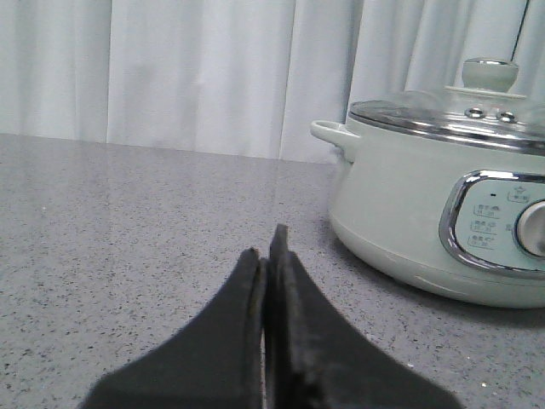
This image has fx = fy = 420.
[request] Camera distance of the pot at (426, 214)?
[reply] 313 millimeters.
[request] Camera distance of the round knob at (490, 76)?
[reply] 369 millimeters.
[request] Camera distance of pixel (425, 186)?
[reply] 312 millimeters.
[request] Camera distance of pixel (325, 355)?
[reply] 68 millimeters.
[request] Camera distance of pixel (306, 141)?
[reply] 783 millimeters.
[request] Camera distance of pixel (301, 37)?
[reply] 719 millimeters.
